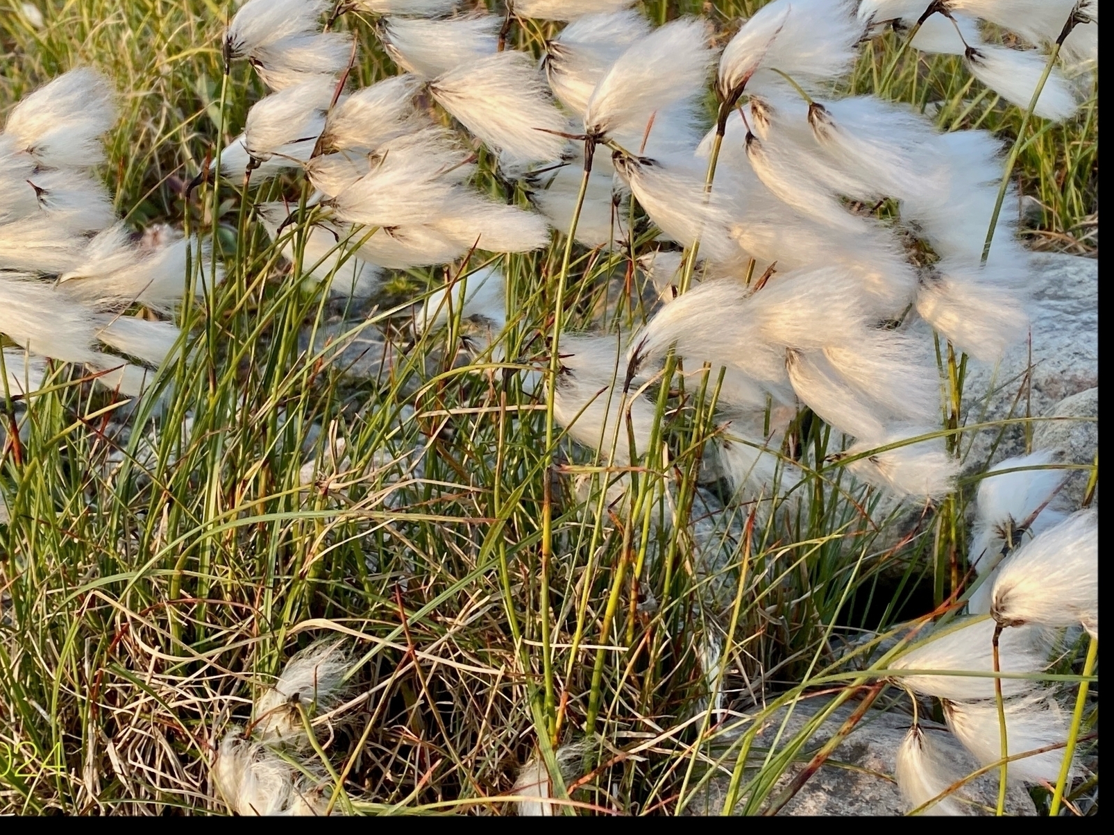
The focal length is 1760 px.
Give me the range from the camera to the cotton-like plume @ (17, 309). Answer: 426 mm
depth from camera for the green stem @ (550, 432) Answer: 446 mm
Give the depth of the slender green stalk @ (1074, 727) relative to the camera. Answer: 401 mm
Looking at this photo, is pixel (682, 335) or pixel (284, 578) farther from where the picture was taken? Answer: pixel (284, 578)
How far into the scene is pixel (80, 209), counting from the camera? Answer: 451 mm
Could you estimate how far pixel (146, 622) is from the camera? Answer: 499 mm
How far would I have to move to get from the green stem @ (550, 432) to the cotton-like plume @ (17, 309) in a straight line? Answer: 135 mm
